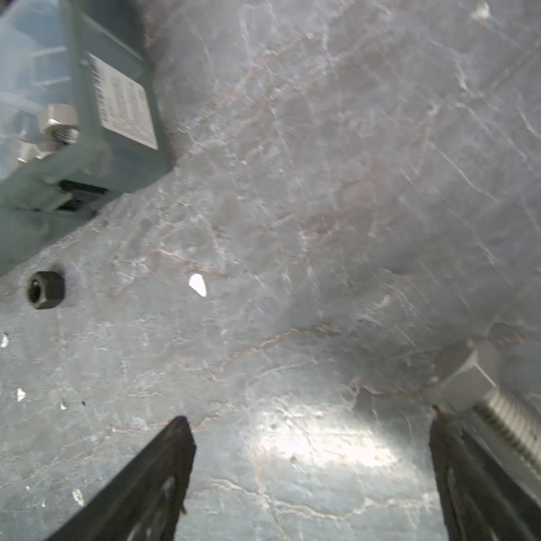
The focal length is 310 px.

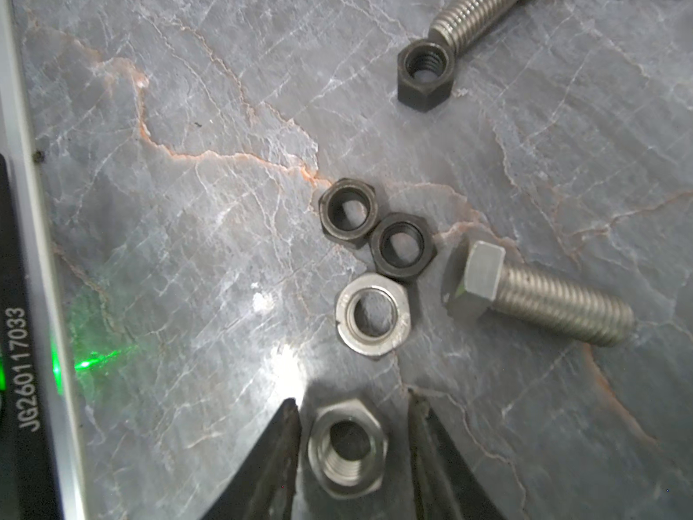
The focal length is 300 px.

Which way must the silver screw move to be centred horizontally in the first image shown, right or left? Left
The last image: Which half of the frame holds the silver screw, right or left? Right
